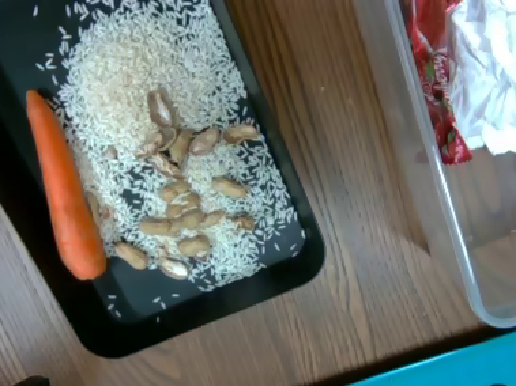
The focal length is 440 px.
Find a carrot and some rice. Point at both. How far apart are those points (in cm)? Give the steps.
Carrot: pixel (78, 237), depth ≈ 30.8 cm
Rice: pixel (150, 46), depth ≈ 29.6 cm
Difference in the image plane ≈ 13.9 cm
Depth difference = 30.8 - 29.6 = 1.2 cm
Straight-line distance = √(difference in the image plane² + depth difference²) = √(13.9² + 1.2²) = 14.0 cm
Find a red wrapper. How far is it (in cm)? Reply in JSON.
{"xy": [428, 22], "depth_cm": 27.1}
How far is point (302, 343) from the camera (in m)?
0.363
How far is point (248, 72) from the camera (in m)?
0.305
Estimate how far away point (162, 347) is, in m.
0.360
